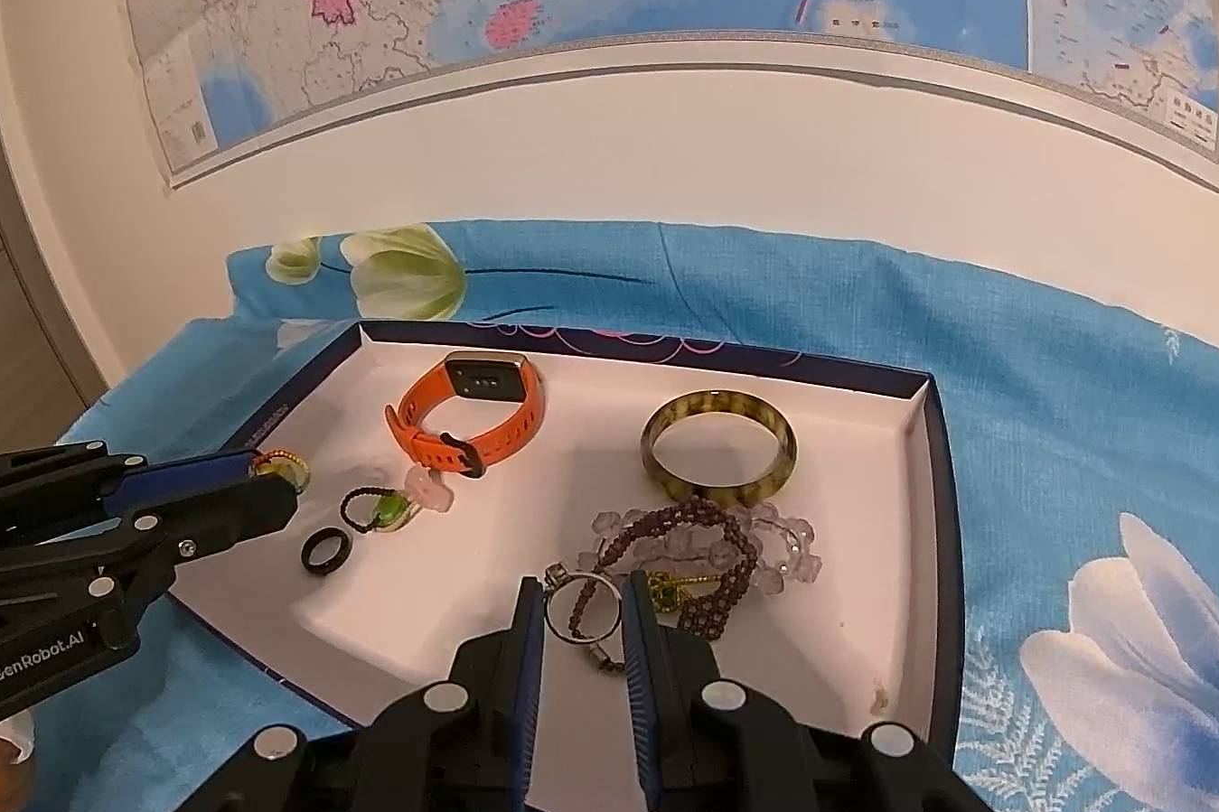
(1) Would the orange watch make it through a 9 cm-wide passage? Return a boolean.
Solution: True
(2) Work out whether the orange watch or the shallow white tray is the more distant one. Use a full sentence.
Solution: Between the orange watch and the shallow white tray, the more distant from the lens is the orange watch.
